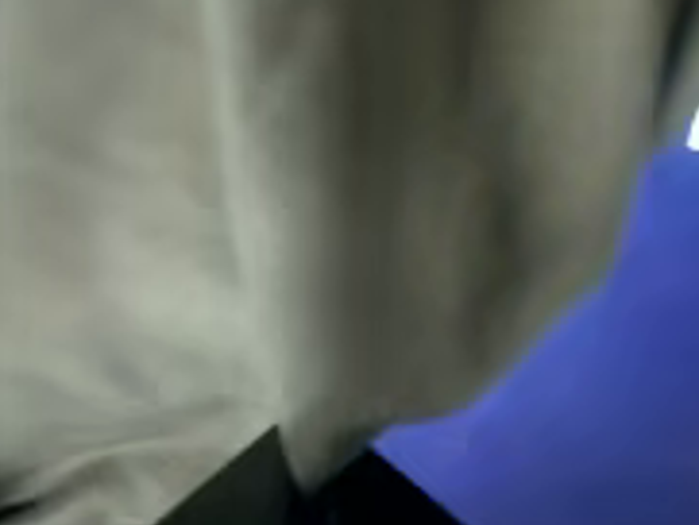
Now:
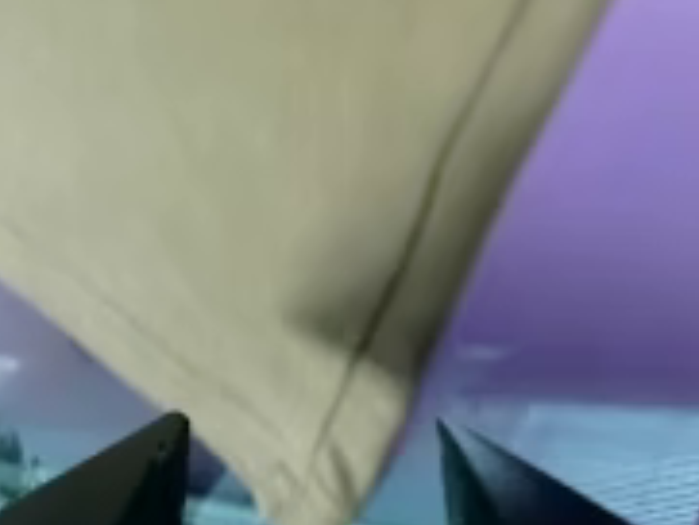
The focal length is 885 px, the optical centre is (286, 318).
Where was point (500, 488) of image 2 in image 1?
on the gripper
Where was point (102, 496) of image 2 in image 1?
on the gripper
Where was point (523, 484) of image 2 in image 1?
on the gripper
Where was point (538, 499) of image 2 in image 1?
on the gripper
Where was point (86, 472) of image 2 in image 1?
on the gripper
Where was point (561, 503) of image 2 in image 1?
on the gripper
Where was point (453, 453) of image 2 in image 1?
on the gripper
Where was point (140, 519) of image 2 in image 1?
on the gripper
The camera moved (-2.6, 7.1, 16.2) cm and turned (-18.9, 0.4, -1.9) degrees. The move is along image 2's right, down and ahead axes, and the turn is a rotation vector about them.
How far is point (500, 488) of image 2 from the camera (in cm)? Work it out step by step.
Match in image 1: it moves with the camera, so can't triangulate
Depth by eye ≈ 13.2 cm
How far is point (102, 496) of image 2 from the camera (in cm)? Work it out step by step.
Match in image 1: it moves with the camera, so can't triangulate
Depth by eye ≈ 12.6 cm
